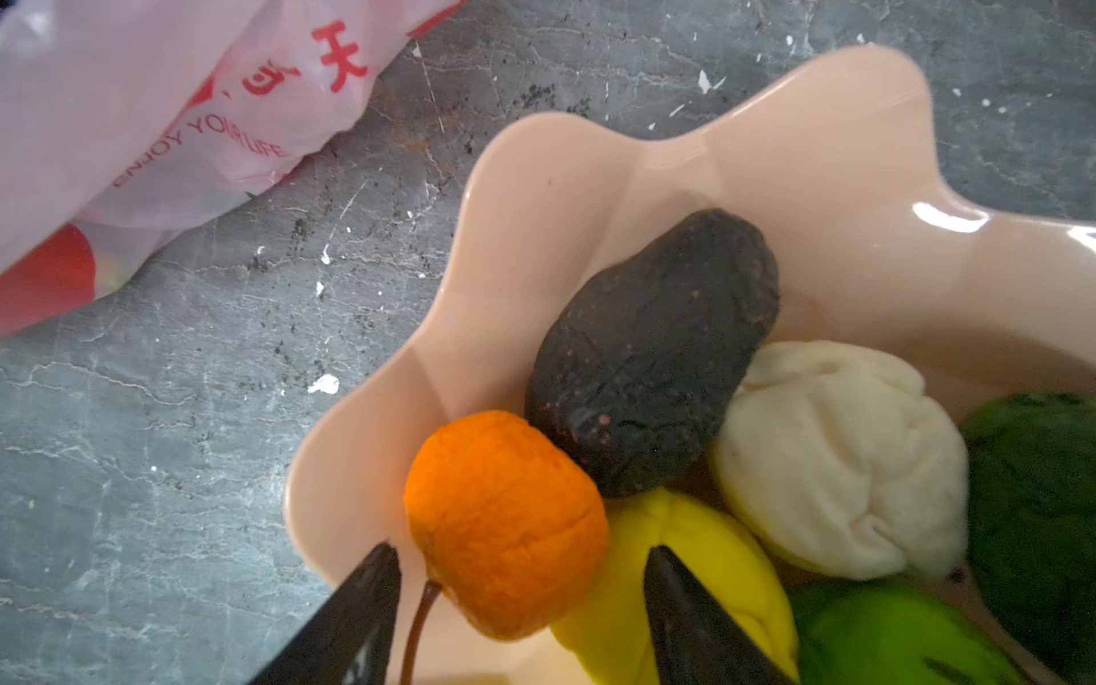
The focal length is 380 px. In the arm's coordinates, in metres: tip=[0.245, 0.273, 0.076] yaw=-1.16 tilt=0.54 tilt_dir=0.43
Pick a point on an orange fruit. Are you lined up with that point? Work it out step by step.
Orange fruit: pixel (504, 521)
Going straight down, the gripper lands at: (519, 562)
Gap right in the image ≈ -0.002 m
Gap up in the image ≈ 0.012 m
Image right, in the arm's axes = (cos(yaw), sin(yaw)) = (cos(-1.16), sin(-1.16)) = (0.399, -0.917)
Image up, in the arm's axes = (-sin(yaw), cos(yaw)) = (0.917, 0.399)
Move = gap right × image right + gap up × image up = -0.002 × (0.399, -0.917) + 0.012 × (0.917, 0.399) = (0.010, 0.007) m
Target = tip + move = (0.245, 0.273) + (0.010, 0.007) = (0.255, 0.280) m
Length of the move = √(0.010² + 0.007²) = 0.012 m
Lined up (within 0.02 m)? 0.012 < 0.02, so yes
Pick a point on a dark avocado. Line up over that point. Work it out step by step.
Dark avocado: pixel (653, 355)
Going straight down, the gripper lands at: (519, 562)
Gap right in the image ≈ 0.036 m
Gap up in the image ≈ 0.048 m
Image right, in the arm's axes = (cos(yaw), sin(yaw)) = (cos(-1.16), sin(-1.16)) = (0.399, -0.917)
Image up, in the arm's axes = (-sin(yaw), cos(yaw)) = (0.917, 0.399)
Move = gap right × image right + gap up × image up = 0.036 × (0.399, -0.917) + 0.048 × (0.917, 0.399) = (0.058, -0.014) m
Target = tip + move = (0.245, 0.273) + (0.058, -0.014) = (0.303, 0.259) m
Length of the move = √(0.058² + (-0.014)²) = 0.060 m
Lined up already (within 0.02 m)? 0.060 ≥ 0.02, so no
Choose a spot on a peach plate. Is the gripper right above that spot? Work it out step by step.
Peach plate: pixel (653, 177)
Going straight down, the gripper lands at: (519, 562)
Gap right in the image ≈ 0.042 m
Gap up in the image ≈ 0.099 m
Image right, in the arm's axes = (cos(yaw), sin(yaw)) = (cos(-1.16), sin(-1.16)) = (0.399, -0.917)
Image up, in the arm's axes = (-sin(yaw), cos(yaw)) = (0.917, 0.399)
Move = gap right × image right + gap up × image up = 0.042 × (0.399, -0.917) + 0.099 × (0.917, 0.399) = (0.108, 0.001) m
Target = tip + move = (0.245, 0.273) + (0.108, 0.001) = (0.353, 0.274) m
Length of the move = √(0.108² + 0.001²) = 0.108 m
Lined up (within 0.02 m)? 0.108 ≥ 0.02, so no
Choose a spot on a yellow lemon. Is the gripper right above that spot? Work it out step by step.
Yellow lemon: pixel (711, 569)
Going straight down, the gripper lands at: (519, 562)
Gap right in the image ≈ 0.051 m
Gap up in the image ≈ -0.006 m
Image right, in the arm's axes = (cos(yaw), sin(yaw)) = (cos(-1.16), sin(-1.16)) = (0.399, -0.917)
Image up, in the arm's axes = (-sin(yaw), cos(yaw)) = (0.917, 0.399)
Move = gap right × image right + gap up × image up = 0.051 × (0.399, -0.917) + (-0.006) × (0.917, 0.399) = (0.015, -0.049) m
Target = tip + move = (0.245, 0.273) + (0.015, -0.049) = (0.260, 0.224) m
Length of the move = √(0.015² + (-0.049)²) = 0.051 m
Lined up (within 0.02 m)? 0.051 ≥ 0.02, so no
